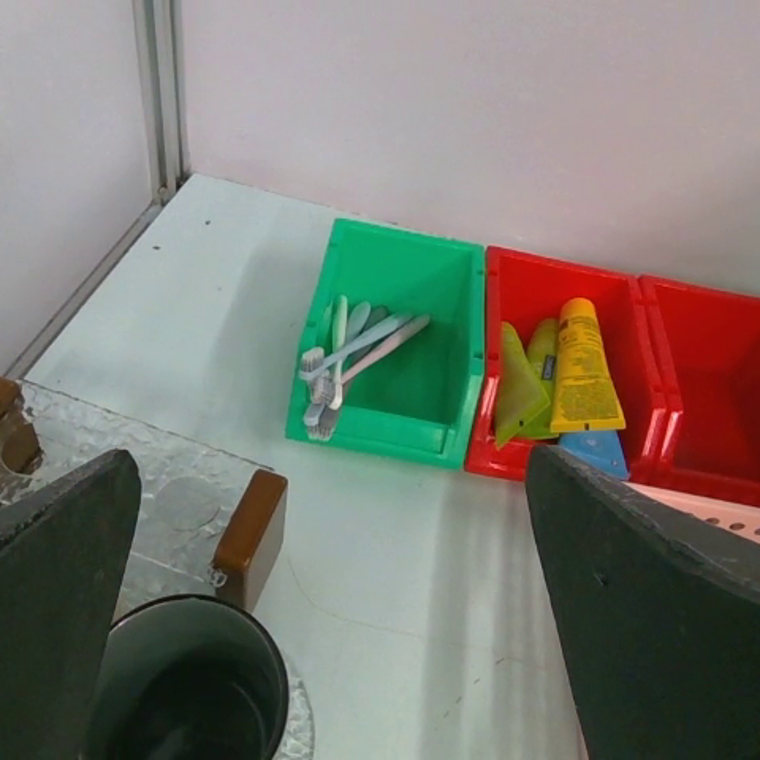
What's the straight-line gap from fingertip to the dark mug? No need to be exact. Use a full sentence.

The dark mug sits 10 inches from the gripper's fingertips.

